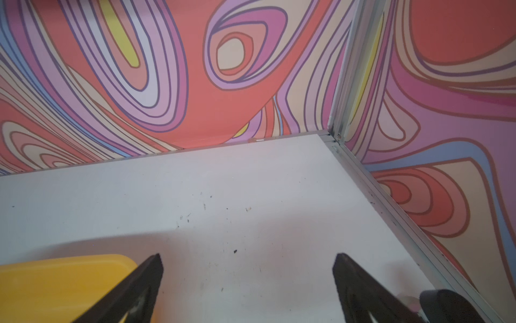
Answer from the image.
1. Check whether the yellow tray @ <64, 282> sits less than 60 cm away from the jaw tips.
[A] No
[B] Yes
[B]
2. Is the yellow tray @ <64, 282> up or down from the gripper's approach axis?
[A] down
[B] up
[A]
